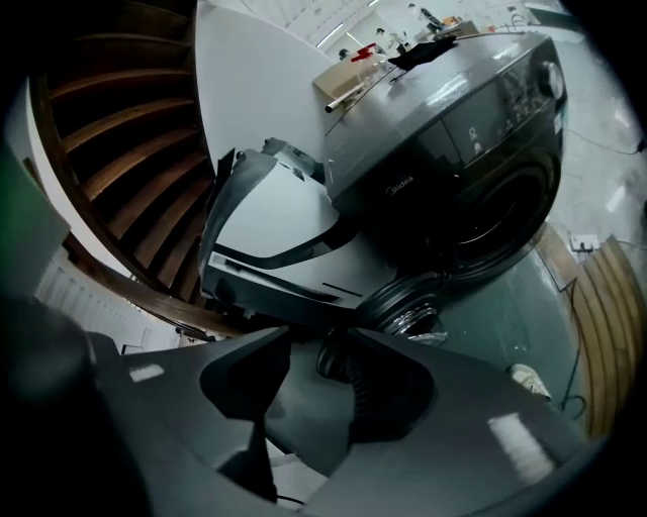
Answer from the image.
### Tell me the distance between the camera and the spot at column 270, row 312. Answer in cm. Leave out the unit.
73.9

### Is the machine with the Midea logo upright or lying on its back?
The machine is standing upright.

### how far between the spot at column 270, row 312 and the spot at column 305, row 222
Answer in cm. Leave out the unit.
52.2

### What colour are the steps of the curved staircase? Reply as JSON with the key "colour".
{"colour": "brown"}

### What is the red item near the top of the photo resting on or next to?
A cardboard-brown box or board

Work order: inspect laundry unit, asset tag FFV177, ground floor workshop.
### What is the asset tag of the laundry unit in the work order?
FFV177

